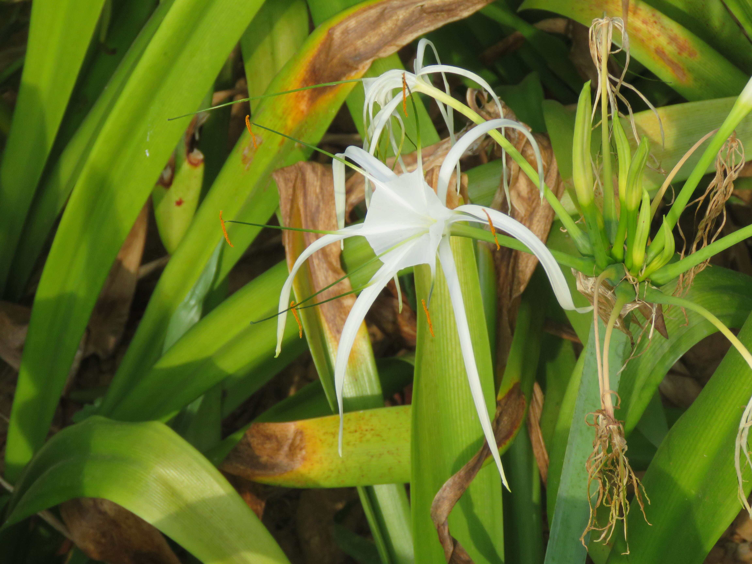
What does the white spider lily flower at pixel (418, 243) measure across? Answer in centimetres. Around 13.7 centimetres.
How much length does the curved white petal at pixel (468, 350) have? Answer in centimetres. Around 10.2 centimetres.
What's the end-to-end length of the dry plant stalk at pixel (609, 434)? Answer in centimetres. Around 12.3 centimetres.
